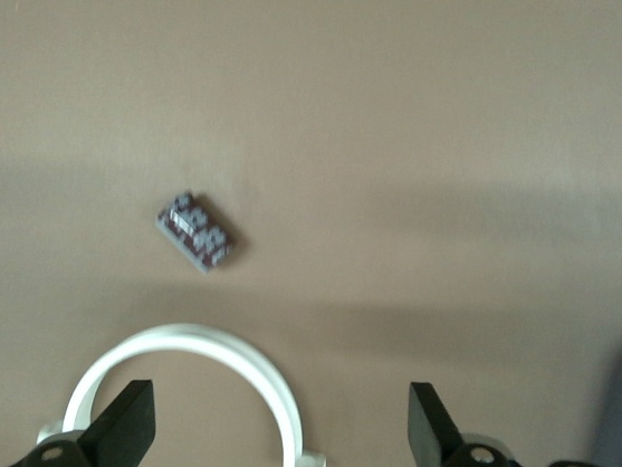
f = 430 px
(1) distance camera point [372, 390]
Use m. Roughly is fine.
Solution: About 0.30m.
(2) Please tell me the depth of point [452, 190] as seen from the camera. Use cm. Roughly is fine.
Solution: About 28cm.
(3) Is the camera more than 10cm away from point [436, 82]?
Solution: Yes.
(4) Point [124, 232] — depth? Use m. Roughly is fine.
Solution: About 0.30m.
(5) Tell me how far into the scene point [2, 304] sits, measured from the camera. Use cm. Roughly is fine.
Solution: About 31cm.
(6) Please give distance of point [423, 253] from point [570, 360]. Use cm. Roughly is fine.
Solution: About 12cm.
